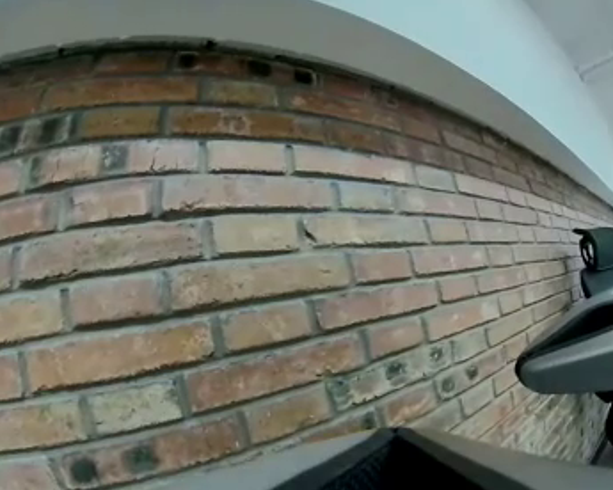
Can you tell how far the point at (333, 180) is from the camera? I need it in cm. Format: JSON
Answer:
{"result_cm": 43.1}
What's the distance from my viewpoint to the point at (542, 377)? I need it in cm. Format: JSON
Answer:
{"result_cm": 10.7}
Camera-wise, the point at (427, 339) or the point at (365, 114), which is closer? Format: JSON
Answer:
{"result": "point at (427, 339)"}
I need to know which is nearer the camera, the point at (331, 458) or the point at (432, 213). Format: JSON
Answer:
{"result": "point at (331, 458)"}
